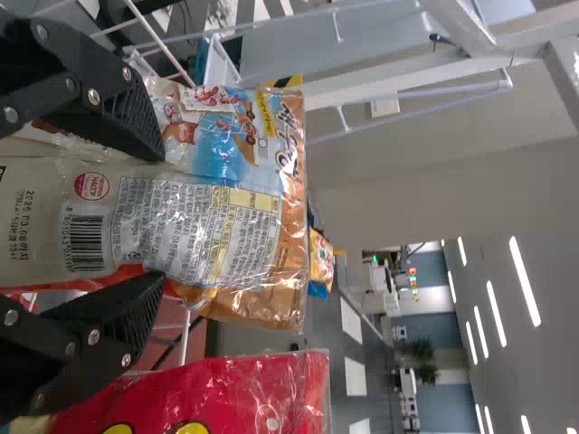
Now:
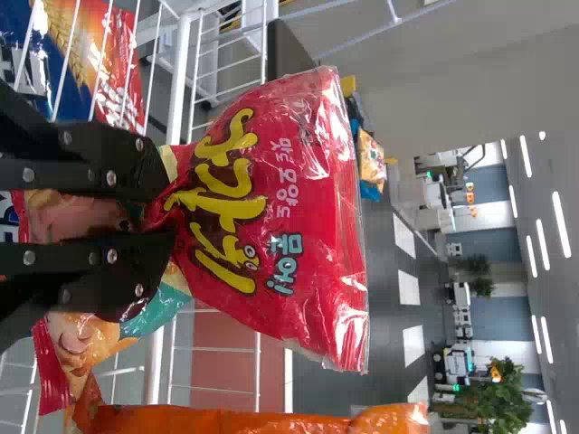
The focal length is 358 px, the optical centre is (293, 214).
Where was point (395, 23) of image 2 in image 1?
[346, 132]
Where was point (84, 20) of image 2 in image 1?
out of view
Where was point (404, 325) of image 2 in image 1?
[351, 418]
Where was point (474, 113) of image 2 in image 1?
[417, 215]
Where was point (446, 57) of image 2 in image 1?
[391, 165]
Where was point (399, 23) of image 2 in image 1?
[349, 132]
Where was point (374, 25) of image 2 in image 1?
[326, 130]
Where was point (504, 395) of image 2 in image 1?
out of view
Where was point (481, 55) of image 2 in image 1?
[423, 167]
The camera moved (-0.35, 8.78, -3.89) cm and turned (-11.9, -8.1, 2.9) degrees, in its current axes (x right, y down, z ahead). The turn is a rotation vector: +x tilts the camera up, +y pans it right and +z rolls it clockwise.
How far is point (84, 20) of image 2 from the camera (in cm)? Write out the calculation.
Match in image 1: out of view, so can't triangulate
Depth ≈ 28.5 cm
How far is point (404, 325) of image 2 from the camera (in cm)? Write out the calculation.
Match in image 1: (351, 418)
Lens distortion: small
Corrected for the turn = (351, 418) rotated by (11.9, 8.1, -2.9) degrees = (405, 330)
Shift in y = 330 − 325 = 5 px, too small to triangulate
Depth ≈ 532.0 cm
